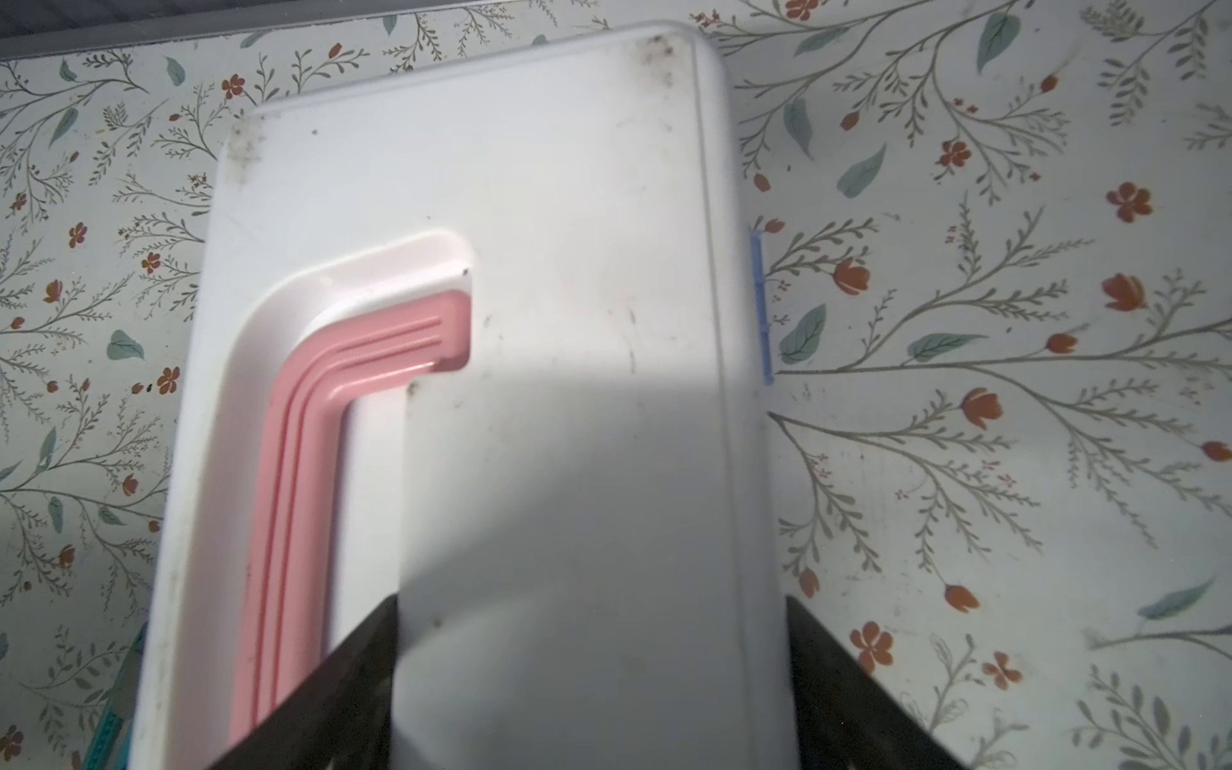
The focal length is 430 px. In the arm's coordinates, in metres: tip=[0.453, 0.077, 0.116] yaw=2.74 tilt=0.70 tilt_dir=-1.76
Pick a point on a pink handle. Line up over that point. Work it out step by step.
Pink handle: pixel (366, 354)
Spot straight below the gripper: (588, 622)
Gap right in the image ≈ -0.049 m
Gap up in the image ≈ 0.055 m
Image right, in the arm's axes = (cos(yaw), sin(yaw)) = (cos(2.74), sin(2.74)) = (-0.920, 0.391)
Image up, in the arm's axes = (-sin(yaw), cos(yaw)) = (-0.391, -0.920)
Move = gap right * image right + gap up * image up = -0.049 * (-0.920, 0.391) + 0.055 * (-0.391, -0.920) = (0.024, -0.070) m
Target = tip + move = (0.453, 0.077) + (0.024, -0.070) = (0.477, 0.007) m
Distance to move = sqrt(0.024^2 + (-0.070)^2) = 0.074 m
Lined up to begin with (within 0.02 m)? 0.074 >= 0.02, so no
